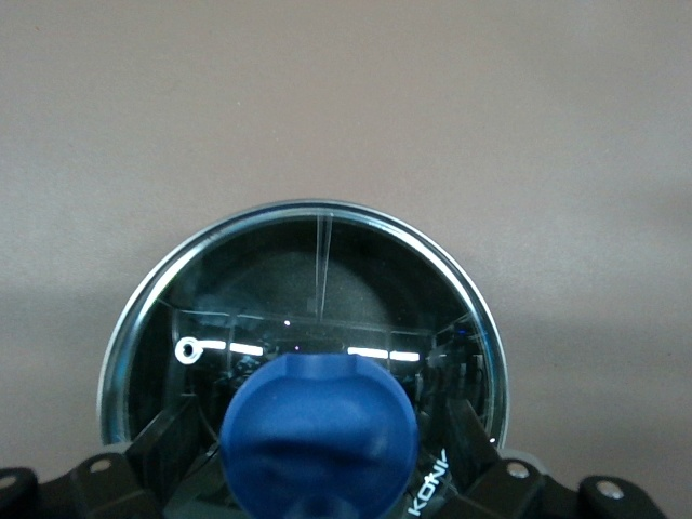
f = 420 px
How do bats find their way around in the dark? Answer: Most bats use echolocation, making high-pitched sounds and listening for the echoes.
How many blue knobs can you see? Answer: One.
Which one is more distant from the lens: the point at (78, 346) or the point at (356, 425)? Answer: the point at (78, 346)
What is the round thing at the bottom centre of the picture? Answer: A lid with a knob.
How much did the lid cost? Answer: Can't tell from the photo.
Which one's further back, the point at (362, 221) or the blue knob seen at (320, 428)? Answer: the point at (362, 221)
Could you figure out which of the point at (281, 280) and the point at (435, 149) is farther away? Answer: the point at (435, 149)
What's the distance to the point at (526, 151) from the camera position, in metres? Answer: 0.285 m
